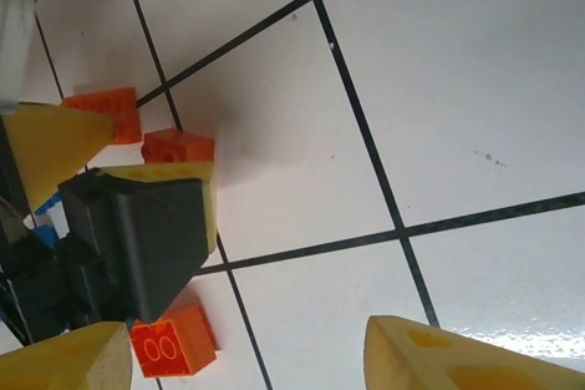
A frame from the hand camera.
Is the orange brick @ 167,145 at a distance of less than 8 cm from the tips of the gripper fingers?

no

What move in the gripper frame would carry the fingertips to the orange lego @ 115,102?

The fingertips will meet the orange lego @ 115,102 after a gripper-frame move of 7.1 cm to the left, 2.2 cm down and 19.8 cm forward.

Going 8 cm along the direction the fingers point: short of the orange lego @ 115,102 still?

yes

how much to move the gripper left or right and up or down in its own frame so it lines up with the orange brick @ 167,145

Go 3.6 cm to the left and 2.8 cm down.

